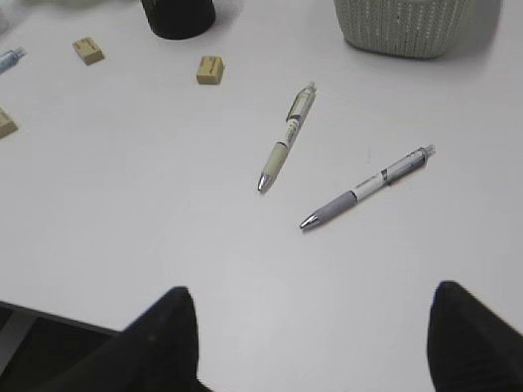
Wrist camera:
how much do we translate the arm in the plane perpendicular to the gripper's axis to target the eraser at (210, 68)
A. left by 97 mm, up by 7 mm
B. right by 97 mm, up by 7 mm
A
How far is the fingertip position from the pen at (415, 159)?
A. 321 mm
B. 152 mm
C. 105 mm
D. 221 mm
A
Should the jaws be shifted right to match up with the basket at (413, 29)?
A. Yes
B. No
A
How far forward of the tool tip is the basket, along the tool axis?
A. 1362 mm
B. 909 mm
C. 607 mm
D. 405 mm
D
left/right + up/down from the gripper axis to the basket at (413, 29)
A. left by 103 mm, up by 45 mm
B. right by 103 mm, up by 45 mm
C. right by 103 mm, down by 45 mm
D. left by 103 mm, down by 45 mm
B
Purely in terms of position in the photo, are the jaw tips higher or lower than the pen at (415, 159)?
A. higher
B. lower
B
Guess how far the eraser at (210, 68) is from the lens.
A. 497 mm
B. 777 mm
A
